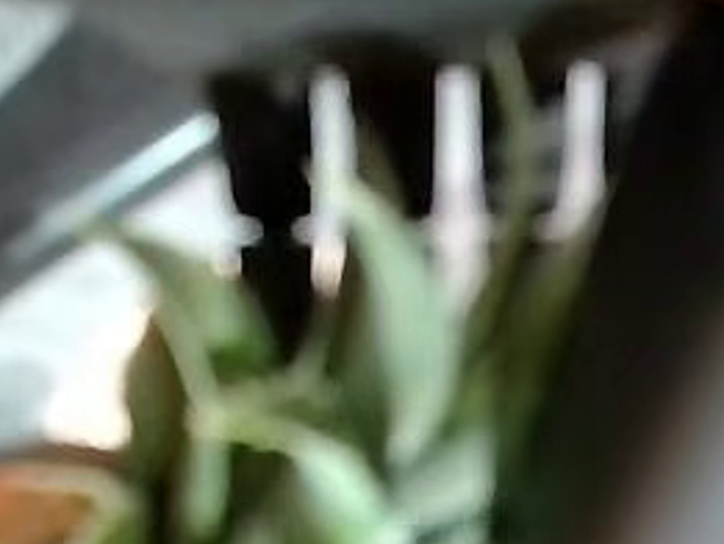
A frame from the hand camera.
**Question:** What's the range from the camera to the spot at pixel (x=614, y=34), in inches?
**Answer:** 3.0 inches from the camera.

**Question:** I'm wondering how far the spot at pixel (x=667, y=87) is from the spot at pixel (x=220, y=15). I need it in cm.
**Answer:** About 3.6 centimetres apart.

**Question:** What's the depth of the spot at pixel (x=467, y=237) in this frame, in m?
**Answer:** Somewhere near 0.103 metres.

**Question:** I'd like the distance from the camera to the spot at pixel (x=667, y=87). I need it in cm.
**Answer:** The spot at pixel (x=667, y=87) sits about 6.5 centimetres away.

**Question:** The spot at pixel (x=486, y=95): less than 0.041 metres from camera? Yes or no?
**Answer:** No.

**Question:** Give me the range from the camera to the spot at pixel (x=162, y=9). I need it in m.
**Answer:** Approximately 0.068 metres.

